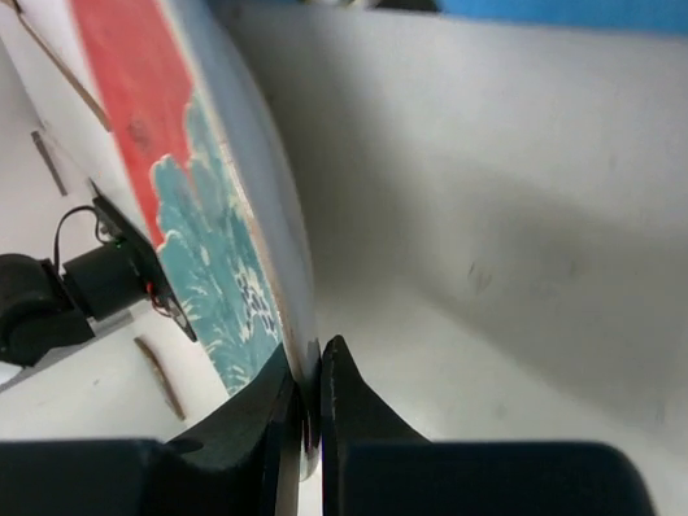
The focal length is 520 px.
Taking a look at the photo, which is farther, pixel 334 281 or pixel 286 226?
pixel 334 281

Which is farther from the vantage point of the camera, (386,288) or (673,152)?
(386,288)

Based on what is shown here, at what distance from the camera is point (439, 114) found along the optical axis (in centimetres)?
10.9

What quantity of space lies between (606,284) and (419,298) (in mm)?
61

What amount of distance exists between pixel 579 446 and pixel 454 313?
10.9 centimetres

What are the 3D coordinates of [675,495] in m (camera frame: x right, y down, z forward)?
(0.072, 0.052, 0.110)

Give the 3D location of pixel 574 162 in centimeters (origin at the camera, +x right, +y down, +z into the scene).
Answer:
(4.0, -1.7, 9.0)

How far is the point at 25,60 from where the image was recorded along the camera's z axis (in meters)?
0.487

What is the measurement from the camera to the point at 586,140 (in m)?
0.087

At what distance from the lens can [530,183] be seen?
0.100 m

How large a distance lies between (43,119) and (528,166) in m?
0.639

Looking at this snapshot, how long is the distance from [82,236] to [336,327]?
0.656 m

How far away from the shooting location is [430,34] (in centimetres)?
10.1

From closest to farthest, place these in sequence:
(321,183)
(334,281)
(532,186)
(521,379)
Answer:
1. (532,186)
2. (521,379)
3. (321,183)
4. (334,281)

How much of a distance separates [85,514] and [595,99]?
8.6 centimetres

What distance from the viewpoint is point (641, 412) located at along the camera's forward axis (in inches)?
4.18

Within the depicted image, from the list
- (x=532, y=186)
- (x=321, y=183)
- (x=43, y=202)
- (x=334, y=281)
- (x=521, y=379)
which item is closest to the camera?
(x=532, y=186)

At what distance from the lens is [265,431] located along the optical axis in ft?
0.256

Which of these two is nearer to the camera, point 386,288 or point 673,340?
point 673,340

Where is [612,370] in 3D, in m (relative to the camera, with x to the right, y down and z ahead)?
(0.056, 0.024, 0.107)

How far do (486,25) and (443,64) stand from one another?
0.042 ft

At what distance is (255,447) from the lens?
0.068 m

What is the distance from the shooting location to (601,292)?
9.9cm
